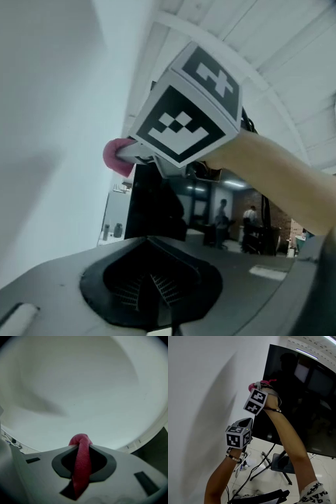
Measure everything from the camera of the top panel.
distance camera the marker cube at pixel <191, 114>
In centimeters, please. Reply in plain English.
The distance between the lens and the marker cube at pixel <191, 114> is 9.0 centimeters.
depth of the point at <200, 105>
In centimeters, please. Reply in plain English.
The distance from the camera to the point at <200, 105> is 8.1 centimeters.
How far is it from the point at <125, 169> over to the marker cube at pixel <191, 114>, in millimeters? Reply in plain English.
A string stretched from the point at <125, 169> to the marker cube at pixel <191, 114> would measure 156 millimeters.
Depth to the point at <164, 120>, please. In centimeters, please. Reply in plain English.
The range from the camera to the point at <164, 120> is 9.9 centimeters.
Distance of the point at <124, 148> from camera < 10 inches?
Yep.
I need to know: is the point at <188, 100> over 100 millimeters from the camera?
Nope.
